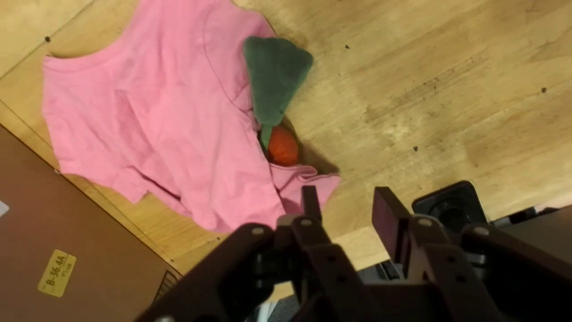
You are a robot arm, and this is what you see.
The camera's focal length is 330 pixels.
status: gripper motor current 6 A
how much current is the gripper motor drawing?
the gripper motor is drawing 6 A.
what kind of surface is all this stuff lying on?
it's a light wooden surface with some scuffs and small dark spots.
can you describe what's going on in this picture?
a pink shirt is lying crumpled on a wooden surface, with a soft-looking green and orange-red item resting against it. a dark gripper reaches in from the bottom, and there's a brown panel or box with a yellow label in the lower left corner.
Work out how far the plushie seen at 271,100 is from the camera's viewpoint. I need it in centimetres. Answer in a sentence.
It's 29.6 centimeters away.
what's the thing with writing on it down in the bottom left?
a small yellow label
